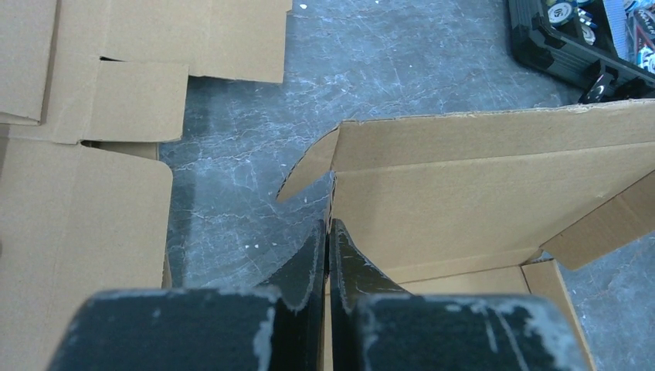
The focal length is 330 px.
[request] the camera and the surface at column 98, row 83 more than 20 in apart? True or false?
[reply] False.
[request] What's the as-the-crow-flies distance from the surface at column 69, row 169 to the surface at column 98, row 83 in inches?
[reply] 2.3 in.
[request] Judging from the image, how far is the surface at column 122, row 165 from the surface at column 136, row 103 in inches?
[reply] 1.6 in.
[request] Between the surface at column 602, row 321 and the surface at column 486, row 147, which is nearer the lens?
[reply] The surface at column 486, row 147.
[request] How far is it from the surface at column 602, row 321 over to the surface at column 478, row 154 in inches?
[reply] 12.5 in.
